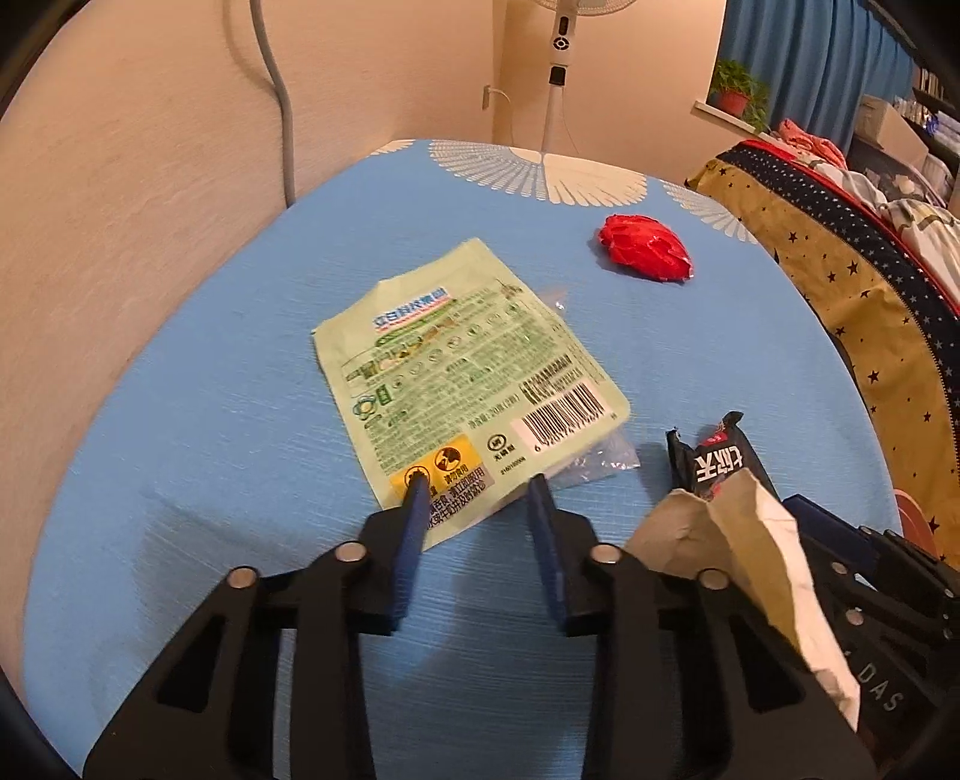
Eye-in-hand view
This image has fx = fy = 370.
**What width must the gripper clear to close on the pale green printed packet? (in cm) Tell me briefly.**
About 10.3 cm.

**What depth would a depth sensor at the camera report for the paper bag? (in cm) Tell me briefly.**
Estimated at 6.5 cm.

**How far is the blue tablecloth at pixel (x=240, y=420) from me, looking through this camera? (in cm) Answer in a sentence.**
The depth is 13.4 cm.

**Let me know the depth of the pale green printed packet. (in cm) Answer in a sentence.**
It's about 15.0 cm away.

